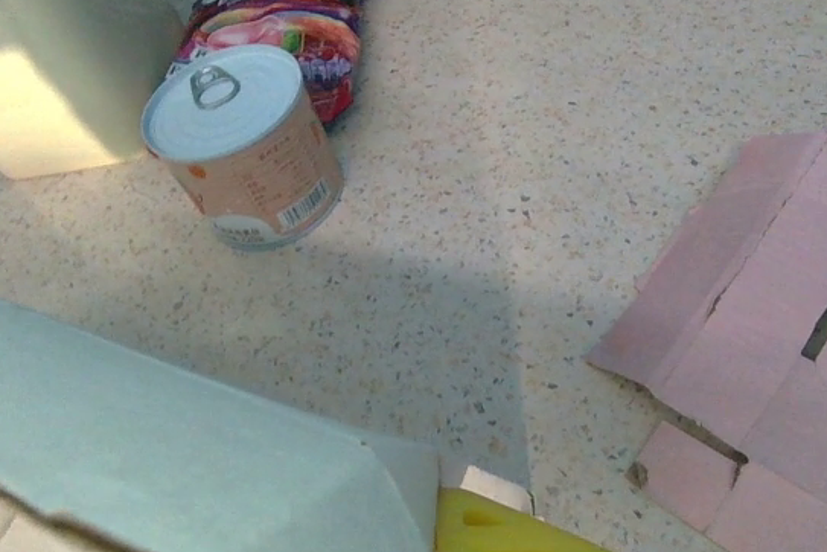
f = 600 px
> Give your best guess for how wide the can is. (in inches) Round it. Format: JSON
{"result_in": 3}
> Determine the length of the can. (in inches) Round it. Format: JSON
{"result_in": 4}
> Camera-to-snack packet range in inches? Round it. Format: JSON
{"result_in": 13}
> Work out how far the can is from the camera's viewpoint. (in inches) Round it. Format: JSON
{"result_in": 10}
